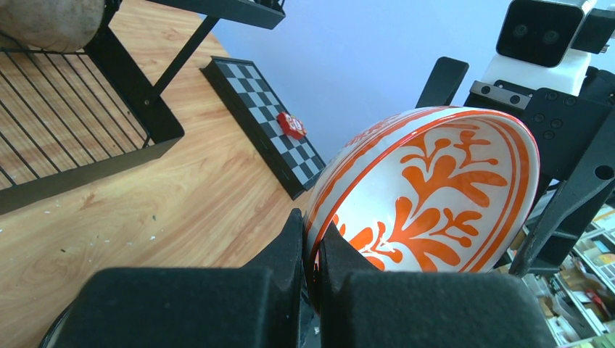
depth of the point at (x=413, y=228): 18 centimetres
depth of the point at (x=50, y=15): 28 centimetres
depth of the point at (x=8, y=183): 26 centimetres
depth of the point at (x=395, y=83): 71 centimetres
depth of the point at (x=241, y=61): 68 centimetres
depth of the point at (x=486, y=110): 12 centimetres
